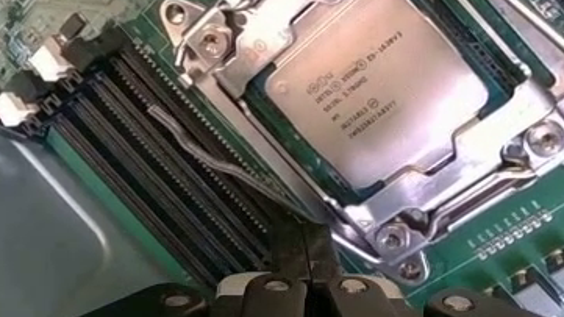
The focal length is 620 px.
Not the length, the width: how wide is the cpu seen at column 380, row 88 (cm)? 4.6
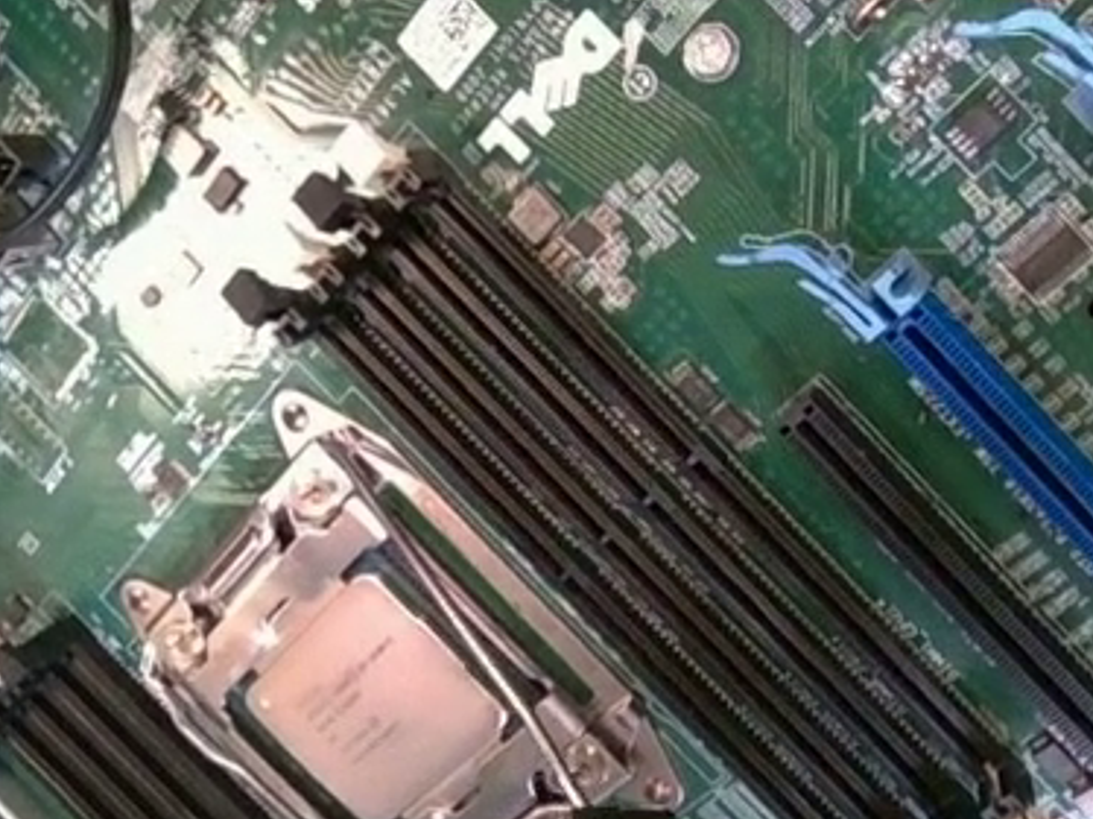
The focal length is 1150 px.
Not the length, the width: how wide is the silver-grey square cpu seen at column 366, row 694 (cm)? 3.9
